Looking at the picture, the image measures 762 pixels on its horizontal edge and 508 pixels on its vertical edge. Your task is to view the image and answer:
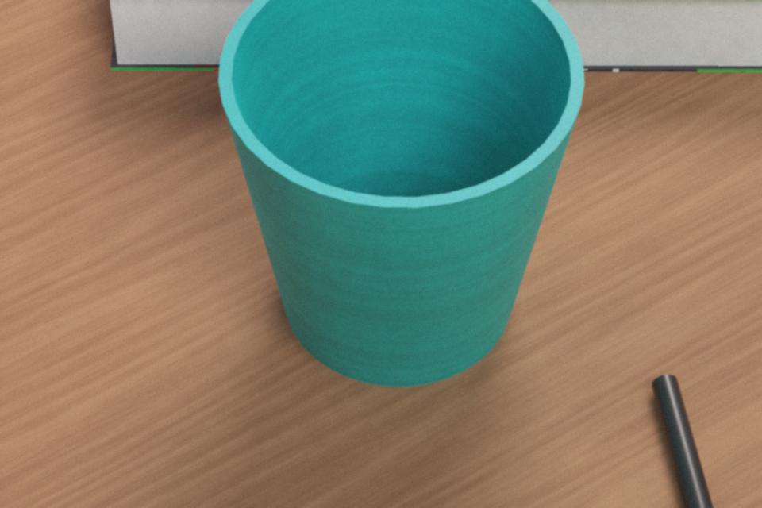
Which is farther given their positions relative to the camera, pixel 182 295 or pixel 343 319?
pixel 182 295

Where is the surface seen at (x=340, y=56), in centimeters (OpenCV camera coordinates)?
(-1.0, -4.9, 54.3)

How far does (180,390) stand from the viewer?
545 millimetres

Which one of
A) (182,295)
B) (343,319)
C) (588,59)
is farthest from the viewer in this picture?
(588,59)

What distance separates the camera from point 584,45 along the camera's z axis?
612 millimetres

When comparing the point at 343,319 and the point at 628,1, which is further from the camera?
the point at 628,1

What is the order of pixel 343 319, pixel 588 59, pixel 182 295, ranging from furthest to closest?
pixel 588 59 → pixel 182 295 → pixel 343 319

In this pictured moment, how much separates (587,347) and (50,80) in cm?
17.3

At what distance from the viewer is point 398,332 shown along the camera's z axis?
52.3 cm

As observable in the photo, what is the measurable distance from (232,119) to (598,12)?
148 mm

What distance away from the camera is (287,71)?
534mm

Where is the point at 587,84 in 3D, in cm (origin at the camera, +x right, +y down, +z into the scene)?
(5.8, -4.7, 61.5)

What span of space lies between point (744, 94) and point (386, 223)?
0.169 m

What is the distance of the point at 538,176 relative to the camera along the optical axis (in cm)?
49.0

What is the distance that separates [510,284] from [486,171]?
0.133 feet

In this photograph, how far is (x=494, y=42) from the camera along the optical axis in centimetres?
53.4

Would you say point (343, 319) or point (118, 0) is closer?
point (343, 319)

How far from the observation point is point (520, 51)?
52.9 cm

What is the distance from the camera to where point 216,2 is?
1.968 feet

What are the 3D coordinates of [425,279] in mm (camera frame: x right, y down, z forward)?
(10, 6, 503)

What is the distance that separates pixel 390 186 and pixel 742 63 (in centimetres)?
11.4

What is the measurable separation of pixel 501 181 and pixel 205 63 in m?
0.161

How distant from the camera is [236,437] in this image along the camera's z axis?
0.536 meters
